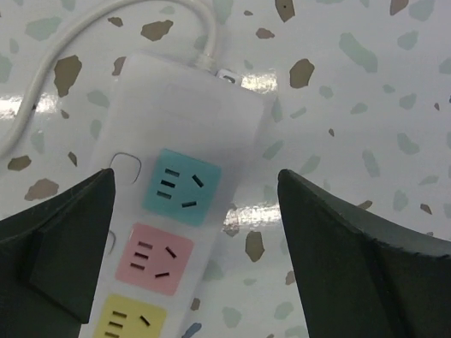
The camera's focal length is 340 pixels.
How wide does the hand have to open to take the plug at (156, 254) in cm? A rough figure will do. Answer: 3 cm
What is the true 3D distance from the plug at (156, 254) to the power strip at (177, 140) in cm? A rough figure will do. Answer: 6 cm
